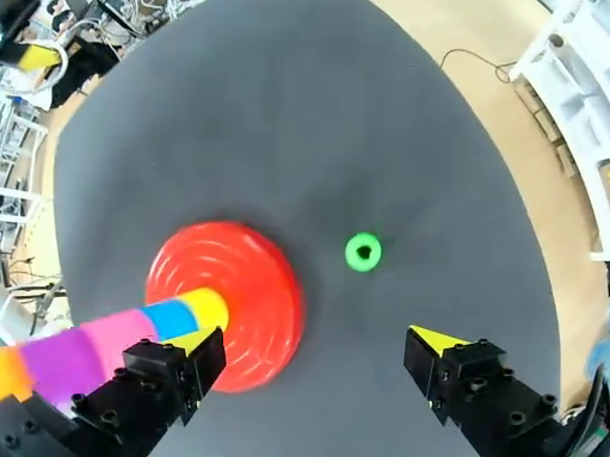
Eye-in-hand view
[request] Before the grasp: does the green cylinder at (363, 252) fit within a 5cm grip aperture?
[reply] Yes
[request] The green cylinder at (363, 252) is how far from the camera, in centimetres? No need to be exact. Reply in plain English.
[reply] The range from the camera to the green cylinder at (363, 252) is 17cm.
